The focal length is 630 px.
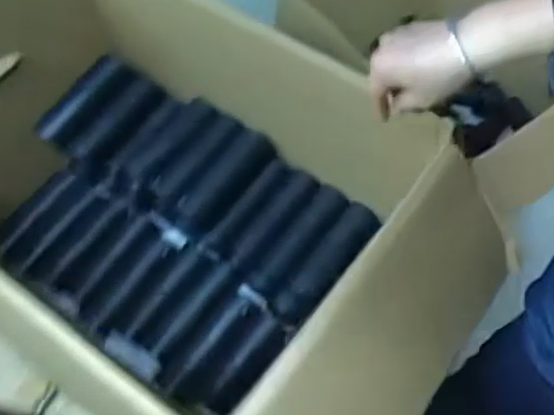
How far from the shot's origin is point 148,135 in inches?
42.97

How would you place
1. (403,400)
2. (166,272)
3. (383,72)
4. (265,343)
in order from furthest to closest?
(166,272)
(265,343)
(403,400)
(383,72)

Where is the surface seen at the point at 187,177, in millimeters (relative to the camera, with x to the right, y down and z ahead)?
(-120, -44, 929)

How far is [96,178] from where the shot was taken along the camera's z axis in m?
1.097

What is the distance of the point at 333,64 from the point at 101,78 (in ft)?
1.504

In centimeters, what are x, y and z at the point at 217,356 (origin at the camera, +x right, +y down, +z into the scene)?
(-7.7, 20.8, 93.4)

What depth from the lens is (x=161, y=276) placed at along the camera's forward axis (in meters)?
1.024

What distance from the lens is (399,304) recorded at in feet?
2.061

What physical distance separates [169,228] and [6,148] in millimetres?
261

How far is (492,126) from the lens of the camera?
1468 millimetres

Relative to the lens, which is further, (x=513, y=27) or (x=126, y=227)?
(x=126, y=227)

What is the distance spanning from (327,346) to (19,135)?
2.054ft

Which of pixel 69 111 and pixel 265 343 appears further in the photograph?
pixel 69 111

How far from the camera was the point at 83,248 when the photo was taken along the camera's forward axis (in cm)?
109.0

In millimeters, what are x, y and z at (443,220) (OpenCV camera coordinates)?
(165, 12, 609)

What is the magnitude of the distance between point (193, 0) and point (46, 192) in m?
0.459

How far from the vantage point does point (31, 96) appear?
3.259 feet

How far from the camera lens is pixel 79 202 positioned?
3.625 feet

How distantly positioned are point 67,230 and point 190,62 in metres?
0.366

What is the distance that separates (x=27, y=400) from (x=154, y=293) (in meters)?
0.225

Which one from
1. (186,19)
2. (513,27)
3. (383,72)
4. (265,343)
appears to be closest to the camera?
(513,27)

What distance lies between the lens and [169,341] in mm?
967

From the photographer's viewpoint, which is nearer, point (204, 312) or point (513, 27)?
point (513, 27)
